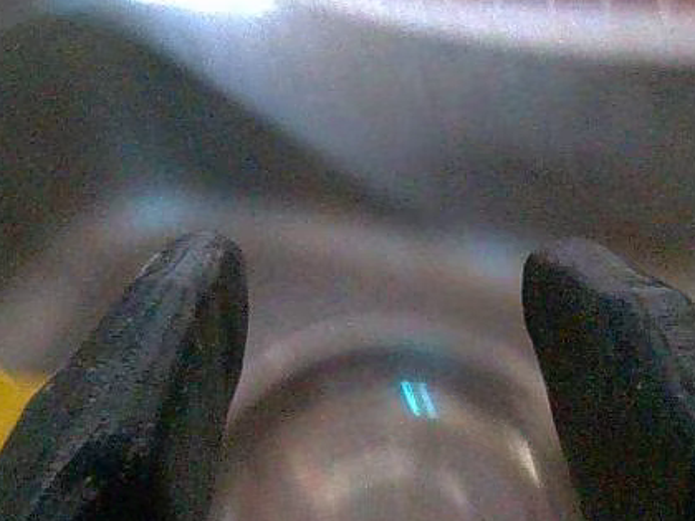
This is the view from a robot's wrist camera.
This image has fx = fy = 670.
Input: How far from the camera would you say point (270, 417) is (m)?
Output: 0.274 m
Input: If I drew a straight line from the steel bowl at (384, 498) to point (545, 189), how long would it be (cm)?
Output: 14.1 cm
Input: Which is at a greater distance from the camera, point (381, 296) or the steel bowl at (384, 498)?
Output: point (381, 296)
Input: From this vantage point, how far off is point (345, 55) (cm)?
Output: 26.6 cm
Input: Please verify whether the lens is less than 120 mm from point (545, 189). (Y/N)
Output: N
